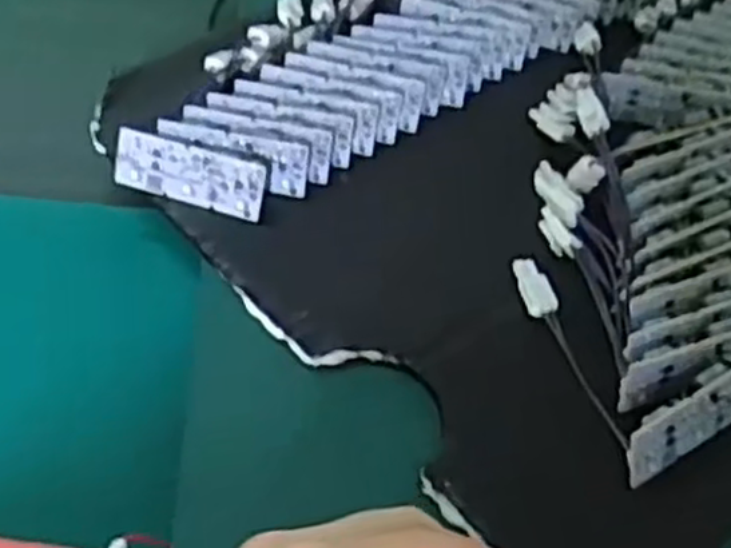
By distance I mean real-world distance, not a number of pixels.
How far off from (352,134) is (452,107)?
0.063 metres

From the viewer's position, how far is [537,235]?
0.408 meters

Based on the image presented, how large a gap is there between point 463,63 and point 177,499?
0.247 metres

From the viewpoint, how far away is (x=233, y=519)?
12.94 inches

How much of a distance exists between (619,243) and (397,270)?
0.090 metres

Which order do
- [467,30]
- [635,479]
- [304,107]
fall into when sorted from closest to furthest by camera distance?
[635,479]
[304,107]
[467,30]

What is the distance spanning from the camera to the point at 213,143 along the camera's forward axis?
1.325ft

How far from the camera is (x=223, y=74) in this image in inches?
17.35

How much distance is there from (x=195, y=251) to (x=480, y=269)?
11.7 centimetres

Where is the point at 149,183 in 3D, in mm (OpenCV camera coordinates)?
(-92, -38, 406)

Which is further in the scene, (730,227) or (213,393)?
(730,227)

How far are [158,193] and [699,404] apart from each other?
0.230m

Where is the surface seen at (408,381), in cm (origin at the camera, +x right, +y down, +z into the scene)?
(1.6, 4.1, 36.6)

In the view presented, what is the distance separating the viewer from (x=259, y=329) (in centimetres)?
37.2

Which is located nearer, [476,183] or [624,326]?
[624,326]

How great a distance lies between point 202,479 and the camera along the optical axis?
33.4 cm

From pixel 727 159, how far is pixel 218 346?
0.235 metres

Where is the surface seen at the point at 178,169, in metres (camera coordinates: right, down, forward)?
(-0.079, -0.044, 0.401)

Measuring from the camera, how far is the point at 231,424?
13.74 inches

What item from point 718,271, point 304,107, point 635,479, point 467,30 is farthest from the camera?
point 467,30

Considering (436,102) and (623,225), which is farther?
(436,102)

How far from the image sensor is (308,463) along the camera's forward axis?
346 mm

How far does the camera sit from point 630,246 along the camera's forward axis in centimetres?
39.0
